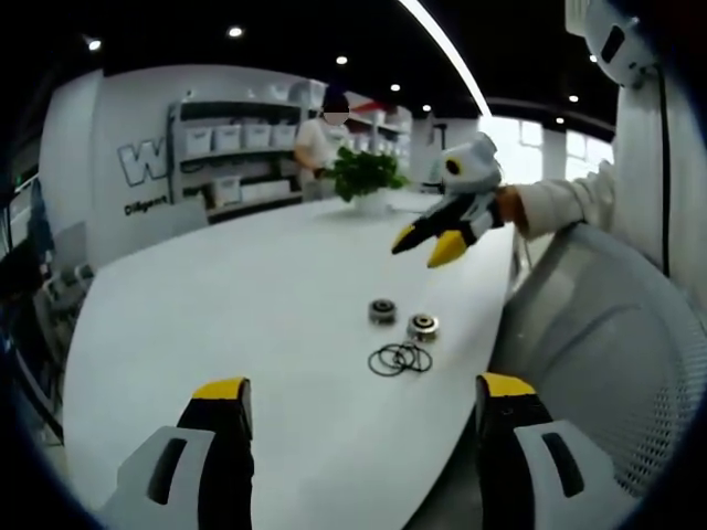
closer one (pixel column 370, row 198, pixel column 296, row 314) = pixel column 296, row 314
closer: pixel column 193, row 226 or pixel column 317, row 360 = pixel column 317, row 360
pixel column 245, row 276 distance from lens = 468 mm
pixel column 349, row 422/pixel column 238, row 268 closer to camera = pixel column 349, row 422
